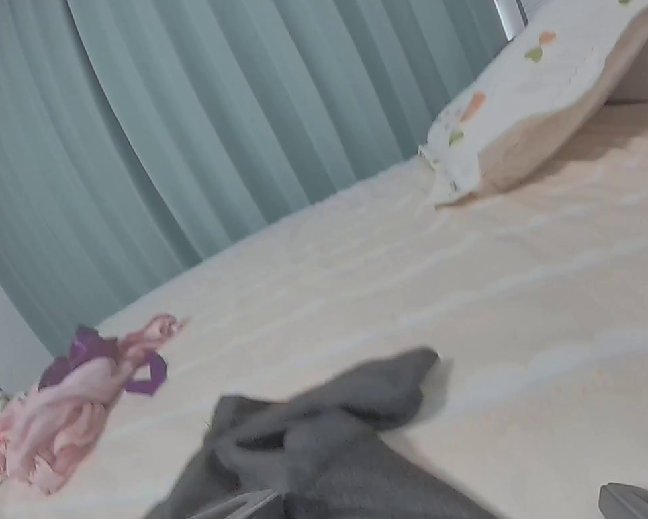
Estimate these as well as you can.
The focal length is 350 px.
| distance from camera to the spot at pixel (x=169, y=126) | 148cm. |
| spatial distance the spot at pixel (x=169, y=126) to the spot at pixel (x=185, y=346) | 135cm. |
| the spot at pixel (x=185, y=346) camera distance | 42cm. |
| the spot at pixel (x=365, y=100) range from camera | 129cm. |
